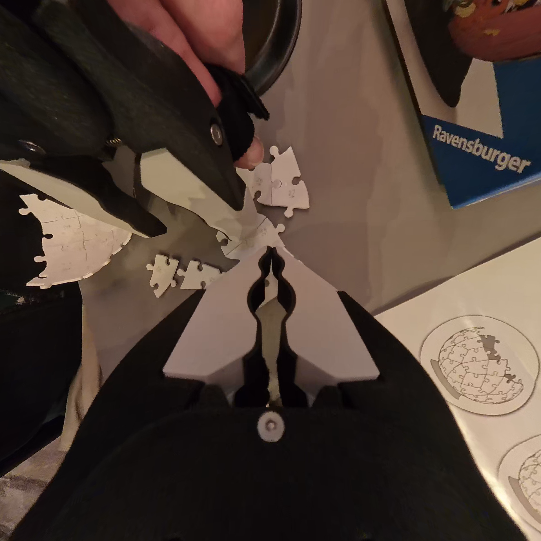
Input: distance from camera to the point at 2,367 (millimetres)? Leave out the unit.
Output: 217
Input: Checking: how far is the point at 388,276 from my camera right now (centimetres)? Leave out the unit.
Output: 13.4
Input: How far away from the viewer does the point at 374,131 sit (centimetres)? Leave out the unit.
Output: 13.0
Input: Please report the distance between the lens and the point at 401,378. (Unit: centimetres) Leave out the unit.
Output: 6.4
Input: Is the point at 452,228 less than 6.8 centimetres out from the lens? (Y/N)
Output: N
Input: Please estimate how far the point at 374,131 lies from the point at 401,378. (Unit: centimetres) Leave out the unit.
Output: 13.1
